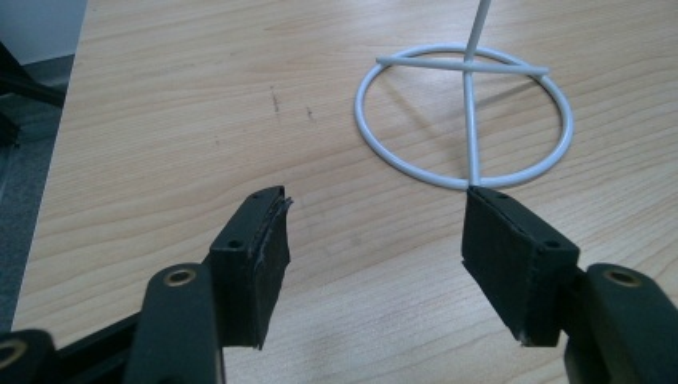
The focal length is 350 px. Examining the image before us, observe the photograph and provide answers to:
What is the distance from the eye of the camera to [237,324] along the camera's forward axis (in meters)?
0.073

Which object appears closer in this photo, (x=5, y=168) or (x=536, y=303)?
(x=536, y=303)

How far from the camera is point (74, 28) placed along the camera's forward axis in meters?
1.193

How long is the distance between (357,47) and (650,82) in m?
0.207

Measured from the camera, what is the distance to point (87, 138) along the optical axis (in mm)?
234

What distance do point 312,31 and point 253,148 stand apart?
0.136m

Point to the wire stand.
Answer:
[470, 120]

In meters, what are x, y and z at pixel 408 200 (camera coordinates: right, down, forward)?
(0.038, 0.005, 0.191)

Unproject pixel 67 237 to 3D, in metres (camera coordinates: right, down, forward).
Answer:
(-0.149, 0.025, 0.189)

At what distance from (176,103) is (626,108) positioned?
0.305 metres

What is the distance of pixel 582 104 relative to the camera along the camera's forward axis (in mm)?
227

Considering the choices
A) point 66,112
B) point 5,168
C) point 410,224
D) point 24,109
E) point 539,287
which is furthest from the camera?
point 24,109

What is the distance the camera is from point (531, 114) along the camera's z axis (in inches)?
8.81

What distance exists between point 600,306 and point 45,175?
1.358 m

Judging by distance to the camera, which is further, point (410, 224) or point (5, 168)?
point (5, 168)

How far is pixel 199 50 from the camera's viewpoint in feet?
0.945

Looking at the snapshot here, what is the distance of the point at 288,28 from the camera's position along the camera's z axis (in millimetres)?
300

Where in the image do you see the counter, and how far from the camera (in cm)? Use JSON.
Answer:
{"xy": [162, 120], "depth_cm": 24.0}

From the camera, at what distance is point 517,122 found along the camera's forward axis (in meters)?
0.220
